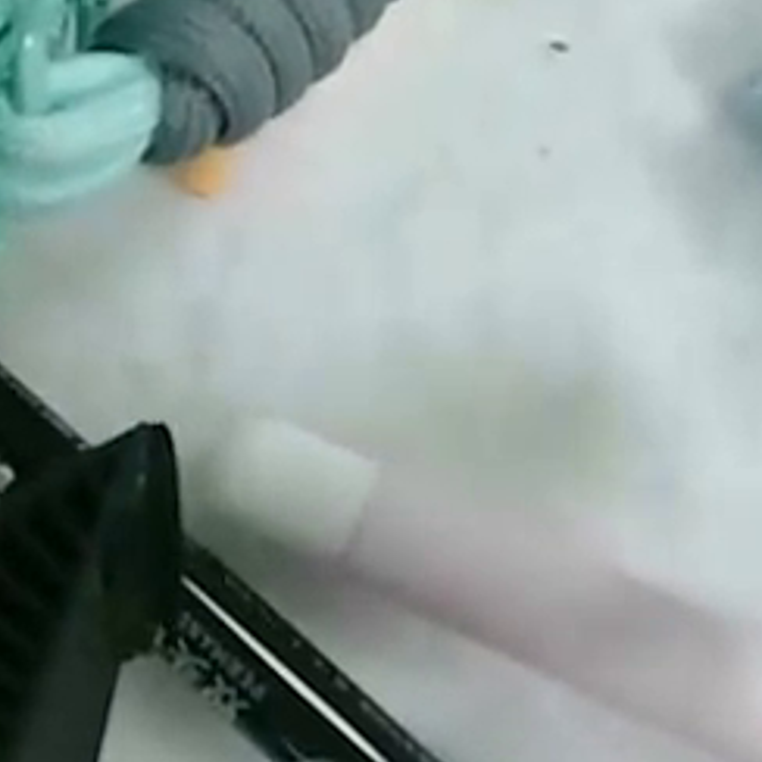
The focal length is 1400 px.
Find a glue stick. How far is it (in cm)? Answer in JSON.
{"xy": [532, 588], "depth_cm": 14.0}
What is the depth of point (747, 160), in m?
0.15
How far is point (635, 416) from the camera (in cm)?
14.6
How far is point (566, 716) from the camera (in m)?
0.14
